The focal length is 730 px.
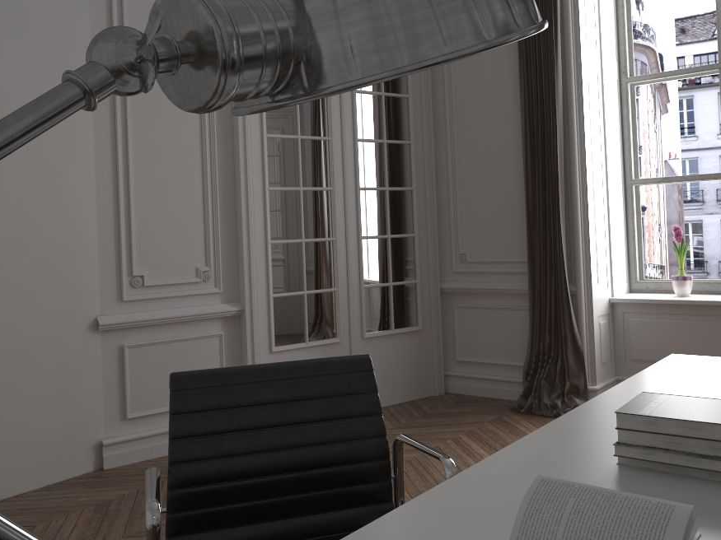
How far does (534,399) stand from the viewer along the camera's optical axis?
4.74 m

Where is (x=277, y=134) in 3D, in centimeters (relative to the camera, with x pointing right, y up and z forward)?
(-52, 85, 455)

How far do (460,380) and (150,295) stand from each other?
235 centimetres

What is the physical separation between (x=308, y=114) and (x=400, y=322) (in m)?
1.59

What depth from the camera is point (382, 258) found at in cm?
506

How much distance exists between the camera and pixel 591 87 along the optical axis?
4.74m

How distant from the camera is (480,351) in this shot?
5.26 m

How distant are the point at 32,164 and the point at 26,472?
5.03 feet

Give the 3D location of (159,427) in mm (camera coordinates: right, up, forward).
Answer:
(-1136, -888, 4226)

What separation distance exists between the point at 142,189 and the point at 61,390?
115cm

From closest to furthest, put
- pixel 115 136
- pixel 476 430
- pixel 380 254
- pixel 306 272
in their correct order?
pixel 115 136 → pixel 476 430 → pixel 306 272 → pixel 380 254

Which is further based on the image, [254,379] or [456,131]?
[456,131]

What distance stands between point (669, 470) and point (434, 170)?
4.06 meters

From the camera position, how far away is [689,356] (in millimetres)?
2462

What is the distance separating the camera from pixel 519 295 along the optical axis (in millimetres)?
5038

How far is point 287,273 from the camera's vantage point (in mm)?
4625

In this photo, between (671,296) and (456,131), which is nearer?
(671,296)

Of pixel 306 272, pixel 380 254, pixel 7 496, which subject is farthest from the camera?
pixel 380 254

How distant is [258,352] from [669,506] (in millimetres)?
3673

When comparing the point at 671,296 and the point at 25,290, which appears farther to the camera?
the point at 671,296

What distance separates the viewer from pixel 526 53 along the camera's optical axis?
4798 mm

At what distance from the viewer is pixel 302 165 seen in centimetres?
467

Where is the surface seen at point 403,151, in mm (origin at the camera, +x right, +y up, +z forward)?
(306, 849, 5144)
